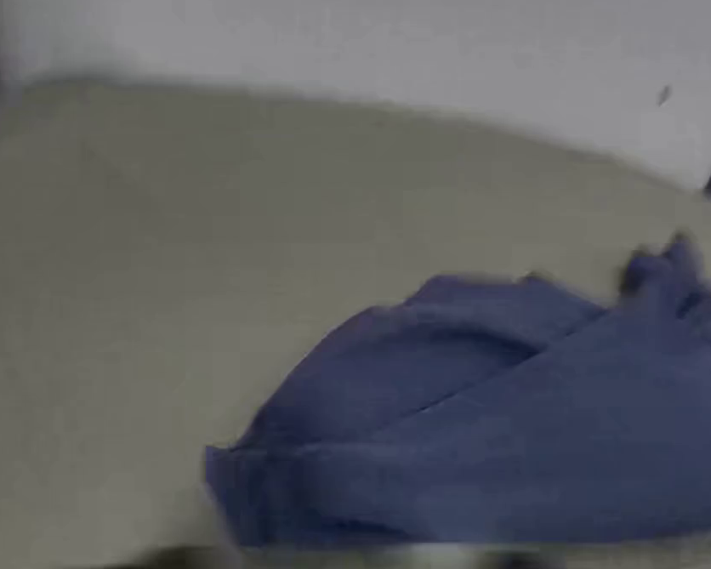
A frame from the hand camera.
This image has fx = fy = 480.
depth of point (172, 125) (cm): 67.5
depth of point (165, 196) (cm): 47.9
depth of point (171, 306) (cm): 34.1
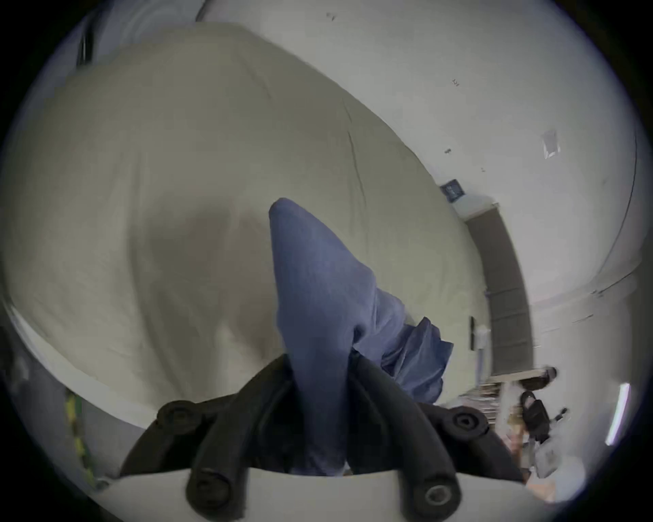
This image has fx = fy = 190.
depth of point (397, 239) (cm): 43.7
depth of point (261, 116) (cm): 29.6
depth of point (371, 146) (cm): 55.9
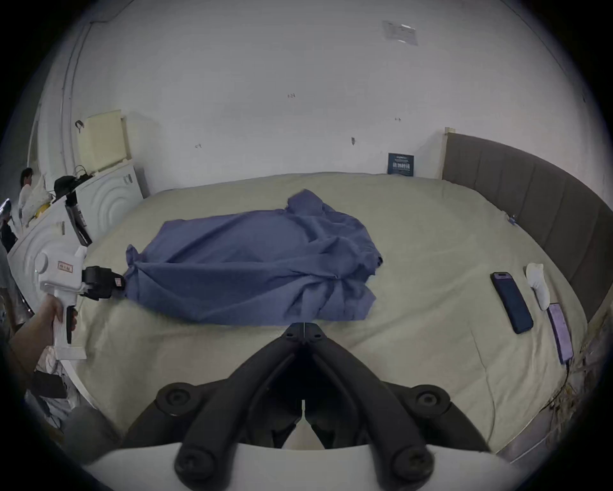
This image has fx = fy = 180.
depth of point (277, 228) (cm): 41.6
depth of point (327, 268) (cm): 26.0
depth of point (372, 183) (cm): 74.8
